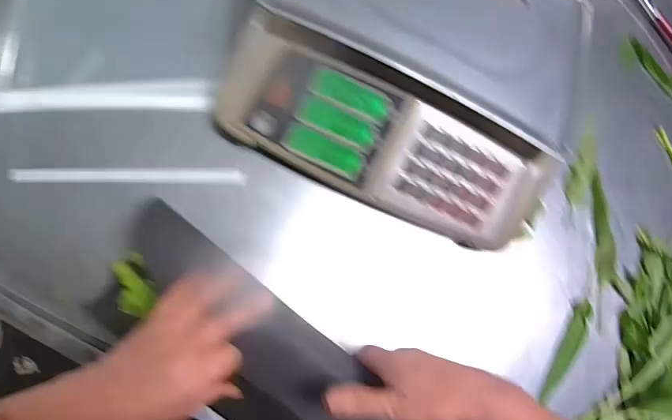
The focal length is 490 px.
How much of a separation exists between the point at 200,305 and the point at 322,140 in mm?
200

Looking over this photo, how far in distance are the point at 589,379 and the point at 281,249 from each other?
42.7 centimetres

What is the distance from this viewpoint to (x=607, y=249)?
549mm

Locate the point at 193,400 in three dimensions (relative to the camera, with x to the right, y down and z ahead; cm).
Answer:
(-10.2, 14.1, 32.8)

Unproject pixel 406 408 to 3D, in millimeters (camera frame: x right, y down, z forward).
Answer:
(53, 139, 323)

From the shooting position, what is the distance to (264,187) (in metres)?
0.480

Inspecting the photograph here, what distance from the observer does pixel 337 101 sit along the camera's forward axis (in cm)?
45.2

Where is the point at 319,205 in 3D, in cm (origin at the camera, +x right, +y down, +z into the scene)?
(-1.7, -0.5, 48.9)

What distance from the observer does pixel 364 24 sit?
0.427m

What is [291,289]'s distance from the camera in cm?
50.4

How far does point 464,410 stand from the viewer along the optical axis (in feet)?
1.034

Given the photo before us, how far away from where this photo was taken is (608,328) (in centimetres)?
55.4

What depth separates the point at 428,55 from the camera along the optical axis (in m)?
0.430

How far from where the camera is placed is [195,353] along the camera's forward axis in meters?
0.313

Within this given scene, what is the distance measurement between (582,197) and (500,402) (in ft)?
1.164
